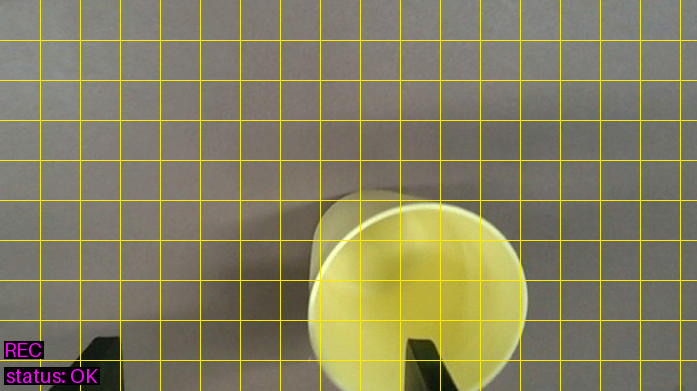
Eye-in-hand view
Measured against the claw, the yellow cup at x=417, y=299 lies right.
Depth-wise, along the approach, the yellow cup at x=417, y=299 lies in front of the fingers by 0.08 metres.
